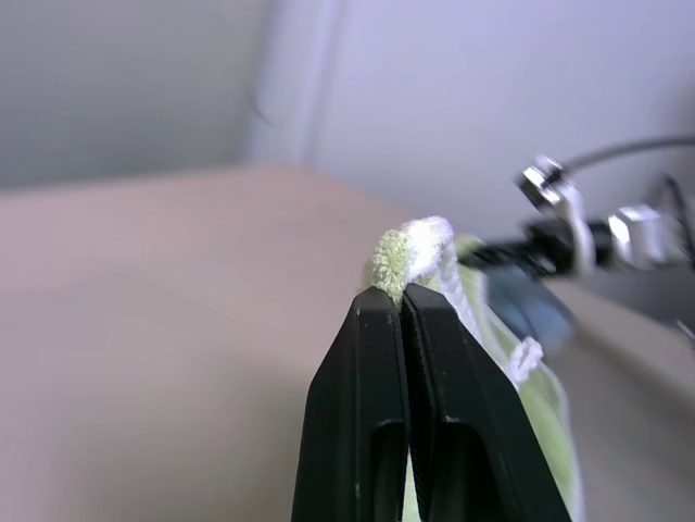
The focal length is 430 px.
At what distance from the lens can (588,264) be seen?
1.270 feet

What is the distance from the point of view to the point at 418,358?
6.9 cm

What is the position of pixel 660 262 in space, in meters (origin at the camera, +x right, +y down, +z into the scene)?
(0.295, 0.000, 0.398)

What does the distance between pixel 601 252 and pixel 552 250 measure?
0.048m

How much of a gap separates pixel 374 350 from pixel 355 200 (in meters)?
0.734

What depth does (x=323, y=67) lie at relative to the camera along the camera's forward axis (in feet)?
3.285

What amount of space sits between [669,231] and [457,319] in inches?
16.95

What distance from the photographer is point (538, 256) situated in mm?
405

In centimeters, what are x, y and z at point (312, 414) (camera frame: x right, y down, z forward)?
(-0.5, 2.2, 6.1)

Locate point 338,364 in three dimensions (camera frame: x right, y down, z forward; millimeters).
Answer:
(-1, 16, 67)

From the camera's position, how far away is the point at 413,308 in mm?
79

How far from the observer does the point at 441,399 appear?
6.1 cm

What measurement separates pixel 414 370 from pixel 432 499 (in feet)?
0.064

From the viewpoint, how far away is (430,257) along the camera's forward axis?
103 mm

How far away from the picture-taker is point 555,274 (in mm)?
403

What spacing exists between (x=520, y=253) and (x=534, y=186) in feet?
0.216

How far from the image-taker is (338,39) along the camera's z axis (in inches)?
38.09

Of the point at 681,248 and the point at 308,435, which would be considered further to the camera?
the point at 681,248
